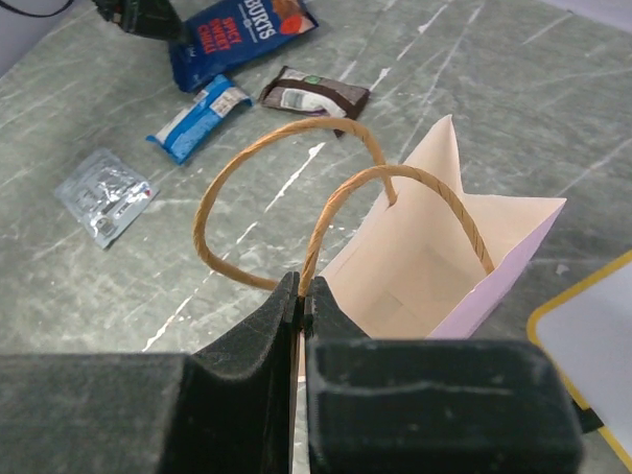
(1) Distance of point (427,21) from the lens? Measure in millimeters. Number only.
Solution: 469
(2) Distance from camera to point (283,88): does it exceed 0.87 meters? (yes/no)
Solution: No
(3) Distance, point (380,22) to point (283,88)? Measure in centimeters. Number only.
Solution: 14.6
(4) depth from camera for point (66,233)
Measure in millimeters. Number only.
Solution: 488
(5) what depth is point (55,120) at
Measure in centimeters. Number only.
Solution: 56.0
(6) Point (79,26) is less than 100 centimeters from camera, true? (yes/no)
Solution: Yes
